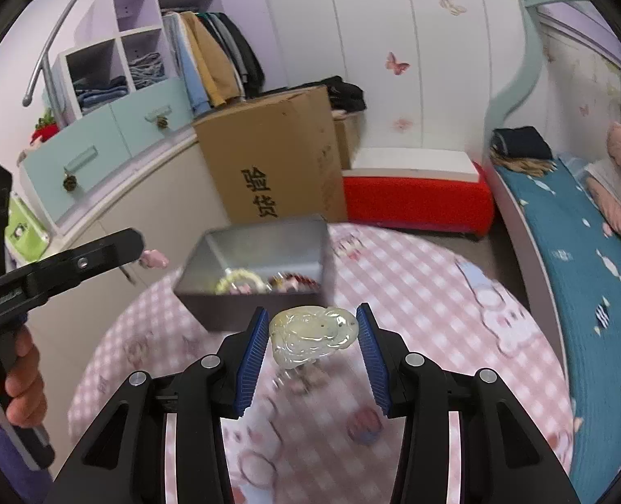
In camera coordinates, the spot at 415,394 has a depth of 6.2 cm.
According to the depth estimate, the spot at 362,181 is 117.0 cm from the camera.
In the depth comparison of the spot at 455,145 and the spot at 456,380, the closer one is the spot at 456,380.
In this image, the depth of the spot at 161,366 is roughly 22.7 cm.
